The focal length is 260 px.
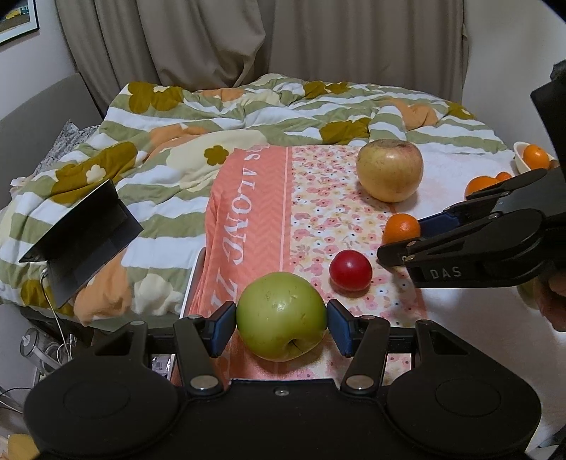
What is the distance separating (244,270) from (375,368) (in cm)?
16.8

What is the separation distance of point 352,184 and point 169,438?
0.29 meters

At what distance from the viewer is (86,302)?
1.540ft

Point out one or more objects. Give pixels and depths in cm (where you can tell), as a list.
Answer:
- small red fruit (350, 269): 19.0 cm
- white bowl (520, 157)
- green apple (281, 320): 13.0 cm
- flowered quilt (212, 117): 83.9 cm
- large yellow apple (389, 169): 22.8 cm
- dark laptop (81, 241): 54.0 cm

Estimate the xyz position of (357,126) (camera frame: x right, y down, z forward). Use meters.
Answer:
(0.227, -0.366, 0.725)

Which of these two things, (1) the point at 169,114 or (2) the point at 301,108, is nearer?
(1) the point at 169,114

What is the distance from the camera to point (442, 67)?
3.494ft

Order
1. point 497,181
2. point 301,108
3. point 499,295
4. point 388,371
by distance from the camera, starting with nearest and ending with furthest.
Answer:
point 388,371 < point 499,295 < point 497,181 < point 301,108

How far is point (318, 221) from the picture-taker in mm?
256

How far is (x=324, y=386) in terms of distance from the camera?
6.2 centimetres

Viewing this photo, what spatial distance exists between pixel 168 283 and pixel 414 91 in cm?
140.8

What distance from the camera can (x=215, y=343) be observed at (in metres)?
0.11

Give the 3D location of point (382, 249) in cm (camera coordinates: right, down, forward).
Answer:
(7.8, 0.3, 19.6)

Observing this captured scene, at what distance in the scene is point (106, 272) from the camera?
0.50 m

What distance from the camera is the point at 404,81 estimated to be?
120.4 cm

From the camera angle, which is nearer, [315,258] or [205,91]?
[315,258]

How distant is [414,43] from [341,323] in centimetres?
163.3

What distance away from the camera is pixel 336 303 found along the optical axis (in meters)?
0.14
